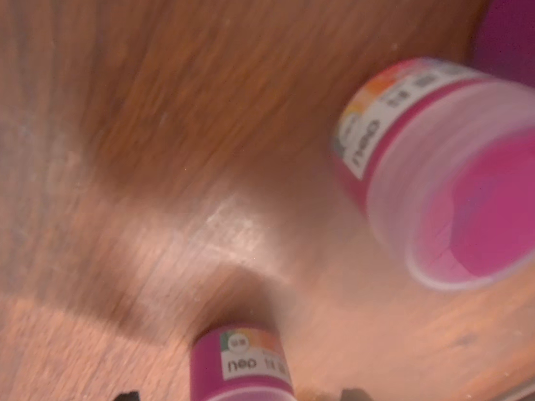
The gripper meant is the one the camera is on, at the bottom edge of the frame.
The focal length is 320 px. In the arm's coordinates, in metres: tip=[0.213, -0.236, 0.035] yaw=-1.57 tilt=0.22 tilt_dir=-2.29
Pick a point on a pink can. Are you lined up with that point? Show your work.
Pink can: pixel (237, 370)
Where the gripper would land: (243, 400)
Gap right in the picture: about -0.001 m
Gap up in the picture: about 0.005 m
Picture right, in the arm's axes = (cos(yaw), sin(yaw)) = (cos(-1.57), sin(-1.57)) = (0.001, -1.000)
Picture up, in the arm's axes = (-sin(yaw), cos(yaw)) = (1.000, 0.001)
Move = gap right * picture right + gap up * picture up = -0.001 * (0.001, -1.000) + 0.005 * (1.000, 0.001) = (0.005, 0.001) m
New position = tip + move = (0.213, -0.236) + (0.005, 0.001) = (0.218, -0.235) m
Length of the move = sqrt(0.005^2 + 0.001^2) = 0.005 m
Lined up (within 0.02 m)? 0.005 < 0.02, so yes
